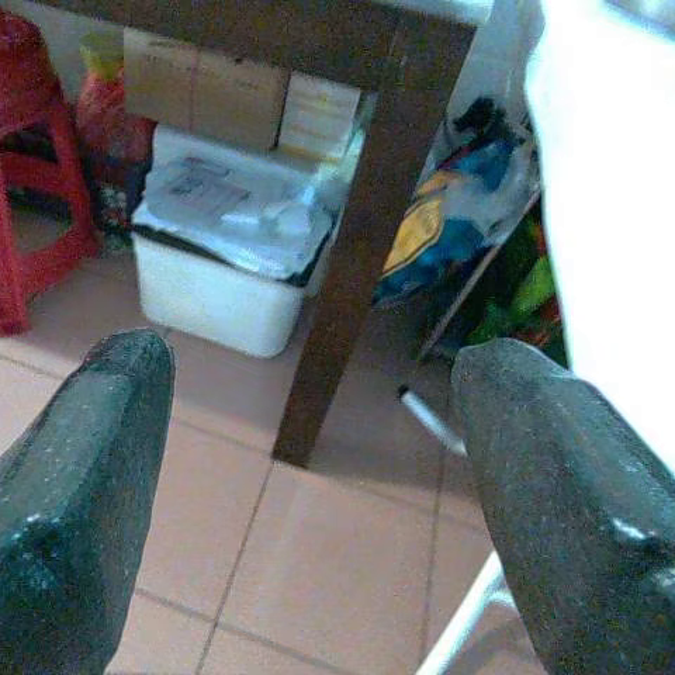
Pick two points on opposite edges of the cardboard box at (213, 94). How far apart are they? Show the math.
Physical span ≈ 29.5 cm
Endpoints: (126, 70), (280, 113)
Apparent span = sqrt((280 - 126)^2 + (113 - 70)^2) = 160 px
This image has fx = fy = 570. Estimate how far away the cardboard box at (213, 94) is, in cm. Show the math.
Distance = focal length * physical span / apparent span = 570 * 29.5 / 160 = 105.1 cm
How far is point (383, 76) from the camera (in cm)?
50.9
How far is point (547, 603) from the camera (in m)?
0.072
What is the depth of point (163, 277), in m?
1.022
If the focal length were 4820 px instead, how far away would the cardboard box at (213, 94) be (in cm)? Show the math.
Distance = focal length * physical span / apparent span = 4820 * 29.5 / 160 = 888.7 cm
